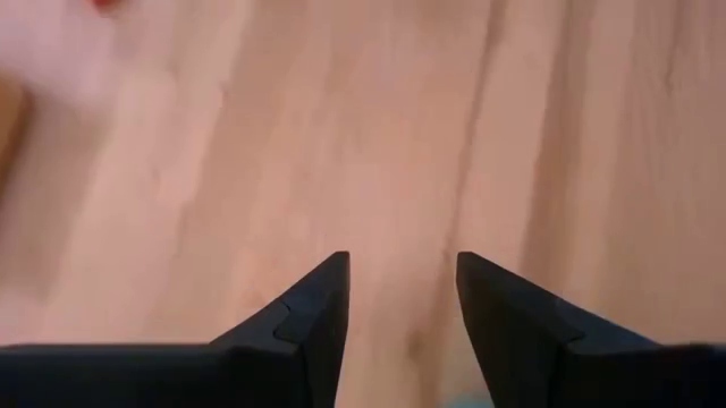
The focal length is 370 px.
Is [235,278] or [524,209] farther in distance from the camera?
[235,278]

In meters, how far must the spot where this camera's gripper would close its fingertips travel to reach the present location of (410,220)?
0.14

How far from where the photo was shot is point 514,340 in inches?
2.77

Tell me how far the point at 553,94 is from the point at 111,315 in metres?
0.35

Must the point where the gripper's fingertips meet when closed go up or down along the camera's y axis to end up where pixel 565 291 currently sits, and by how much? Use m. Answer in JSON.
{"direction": "down", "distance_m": 0.033}

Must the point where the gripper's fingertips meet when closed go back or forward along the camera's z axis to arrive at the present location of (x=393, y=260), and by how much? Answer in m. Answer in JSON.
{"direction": "forward", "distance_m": 0.135}

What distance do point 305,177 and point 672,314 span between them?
244 mm

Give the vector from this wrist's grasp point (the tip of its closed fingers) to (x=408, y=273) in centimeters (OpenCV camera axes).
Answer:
(1.8, 2.4, 13.1)

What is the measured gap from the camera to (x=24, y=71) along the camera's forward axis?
32.3cm

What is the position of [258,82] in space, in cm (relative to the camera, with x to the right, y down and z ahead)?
(-8.4, -9.8, 28.6)

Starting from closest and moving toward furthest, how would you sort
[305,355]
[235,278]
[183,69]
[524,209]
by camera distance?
[305,355], [524,209], [235,278], [183,69]

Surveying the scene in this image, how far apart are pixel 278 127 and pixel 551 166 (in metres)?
0.19

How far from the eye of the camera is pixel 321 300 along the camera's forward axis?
73mm

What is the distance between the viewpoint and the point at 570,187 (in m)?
0.24

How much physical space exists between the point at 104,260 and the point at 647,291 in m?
0.37

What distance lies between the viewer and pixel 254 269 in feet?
0.84

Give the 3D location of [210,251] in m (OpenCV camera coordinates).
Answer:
(-0.112, 0.031, 0.265)

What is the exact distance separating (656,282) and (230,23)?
35.7 centimetres

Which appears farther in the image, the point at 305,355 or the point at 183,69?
the point at 183,69

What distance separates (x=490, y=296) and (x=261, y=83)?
0.26m

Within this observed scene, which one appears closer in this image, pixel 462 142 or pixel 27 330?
pixel 462 142

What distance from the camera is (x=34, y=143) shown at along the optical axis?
12.07 inches

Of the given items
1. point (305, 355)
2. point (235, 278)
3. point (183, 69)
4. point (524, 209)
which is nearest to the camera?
point (305, 355)

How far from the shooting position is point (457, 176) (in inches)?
9.78

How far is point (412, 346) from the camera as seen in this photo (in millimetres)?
232

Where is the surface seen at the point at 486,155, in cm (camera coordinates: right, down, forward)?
(8.1, -3.5, 24.8)

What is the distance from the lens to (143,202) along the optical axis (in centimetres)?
28.1
